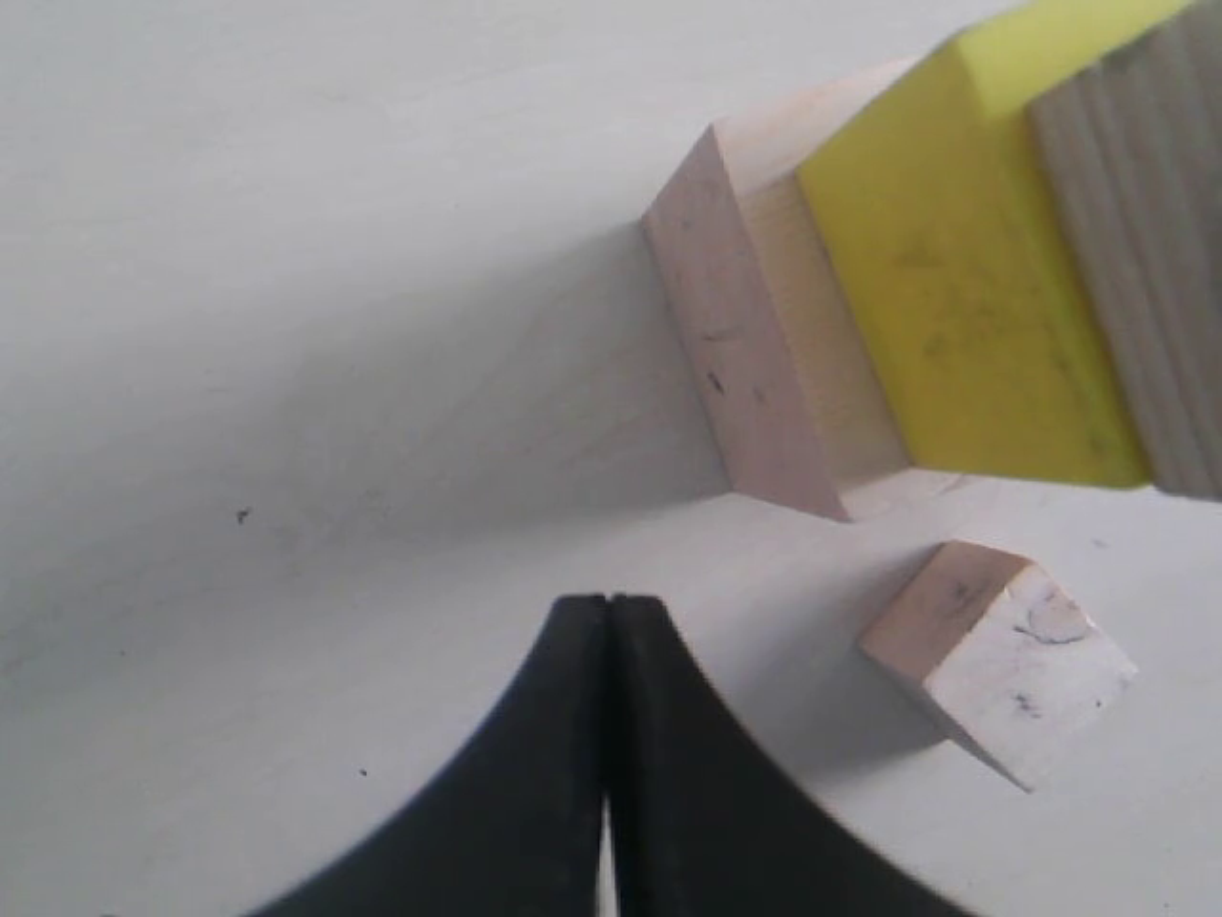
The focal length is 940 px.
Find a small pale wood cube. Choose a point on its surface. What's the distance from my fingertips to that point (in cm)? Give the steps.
Where the fingertips would meet: at (620, 666), depth ≈ 12.0 cm
Small pale wood cube: at (982, 639), depth ≈ 21.9 cm
Ahead = object depth − fingertip depth = 21.9 − 12.0 = 9.9 cm
Right of the fingertips ≈ 8.5 cm
Down from the fingertips ≈ 2.0 cm
Distance = √(ahead² + right² + down²) = √(9.9² + 8.5² + 2.0²) = 13.2 cm
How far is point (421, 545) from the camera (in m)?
0.239
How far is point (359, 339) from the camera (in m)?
0.238
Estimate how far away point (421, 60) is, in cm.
24.1
